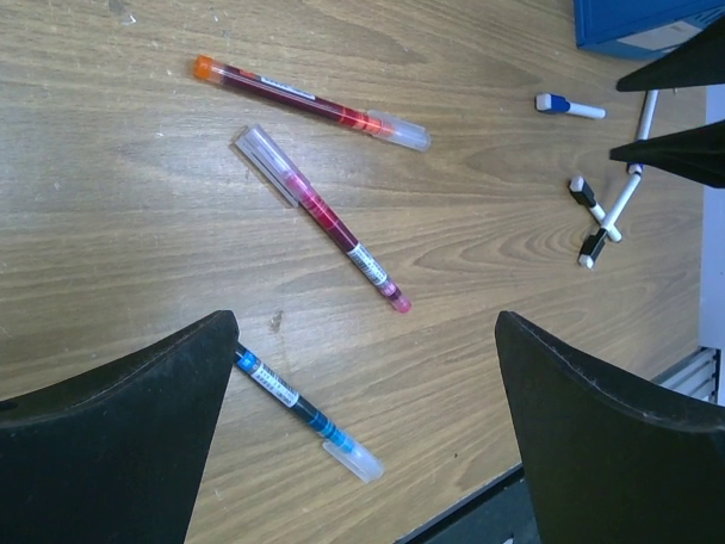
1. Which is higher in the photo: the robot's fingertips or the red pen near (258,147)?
The red pen near (258,147) is higher in the photo.
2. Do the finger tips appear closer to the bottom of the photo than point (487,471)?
No.
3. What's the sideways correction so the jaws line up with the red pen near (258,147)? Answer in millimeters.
Best guess: 54 millimeters left.
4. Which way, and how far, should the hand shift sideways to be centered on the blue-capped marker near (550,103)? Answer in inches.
Should be 5.5 inches right.
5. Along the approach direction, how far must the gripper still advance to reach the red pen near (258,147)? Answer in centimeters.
About 10.5 centimeters along the axis.
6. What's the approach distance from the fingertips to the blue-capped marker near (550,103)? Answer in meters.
About 0.259 meters.
